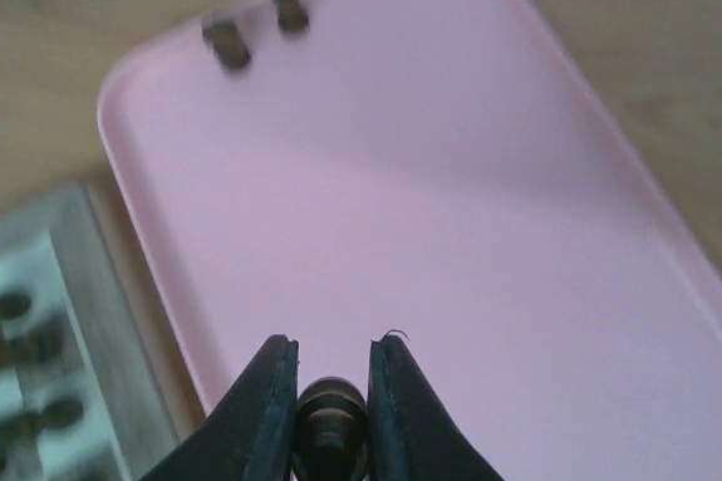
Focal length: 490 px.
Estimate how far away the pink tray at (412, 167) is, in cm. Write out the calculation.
Real size: about 22.2 cm
Edges: (195, 382), (645, 168)
Size in pixels = sqrt((645 - 195)^2 + (382 - 168)^2) = 498 px
Distance from the camera = focal length * real size / size in pixels = 490 * 22.2 / 498 = 21.8 cm
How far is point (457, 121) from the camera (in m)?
0.243
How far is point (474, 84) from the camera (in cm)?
24.7
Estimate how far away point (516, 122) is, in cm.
24.0
